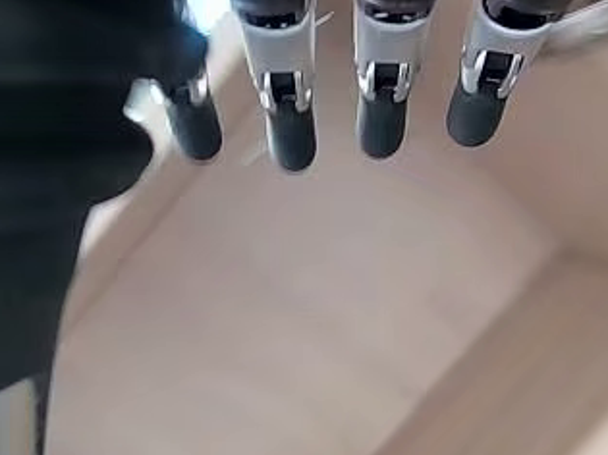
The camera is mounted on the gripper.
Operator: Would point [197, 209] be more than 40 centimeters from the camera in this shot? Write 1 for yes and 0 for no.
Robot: 1
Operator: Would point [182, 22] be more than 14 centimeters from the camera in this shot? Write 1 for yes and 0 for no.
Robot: 0
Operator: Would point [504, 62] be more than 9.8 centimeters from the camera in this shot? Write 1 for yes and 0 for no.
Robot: 1
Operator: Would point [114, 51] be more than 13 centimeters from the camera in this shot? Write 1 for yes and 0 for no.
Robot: 0
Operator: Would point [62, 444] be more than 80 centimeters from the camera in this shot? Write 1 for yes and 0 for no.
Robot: 0
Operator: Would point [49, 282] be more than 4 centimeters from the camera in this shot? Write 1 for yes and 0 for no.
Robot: 1
